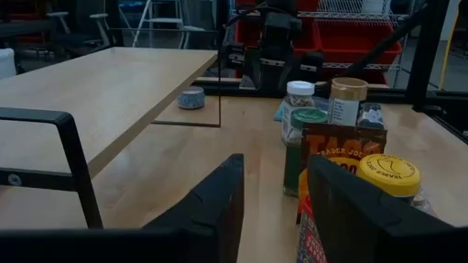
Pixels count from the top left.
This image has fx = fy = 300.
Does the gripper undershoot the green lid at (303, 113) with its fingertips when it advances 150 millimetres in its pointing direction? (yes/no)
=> Yes.
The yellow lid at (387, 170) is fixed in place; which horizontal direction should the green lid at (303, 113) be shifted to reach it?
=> Right.
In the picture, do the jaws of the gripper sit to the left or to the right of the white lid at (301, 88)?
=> Left.
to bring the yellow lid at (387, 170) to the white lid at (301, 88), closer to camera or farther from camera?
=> Farther.
